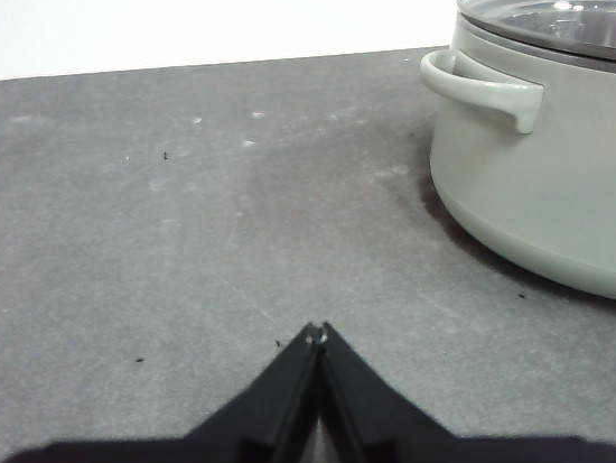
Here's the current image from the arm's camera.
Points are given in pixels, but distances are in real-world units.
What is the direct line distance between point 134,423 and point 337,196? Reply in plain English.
The 3D distance between point 134,423 and point 337,196 comes to 22.5 centimeters.
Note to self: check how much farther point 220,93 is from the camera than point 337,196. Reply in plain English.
The additional distance from the camera to point 220,93, beyond point 337,196, is 20.4 centimeters.
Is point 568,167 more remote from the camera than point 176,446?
yes
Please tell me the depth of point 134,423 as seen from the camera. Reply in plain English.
Looking through the camera, point 134,423 is about 23.3 centimeters away.
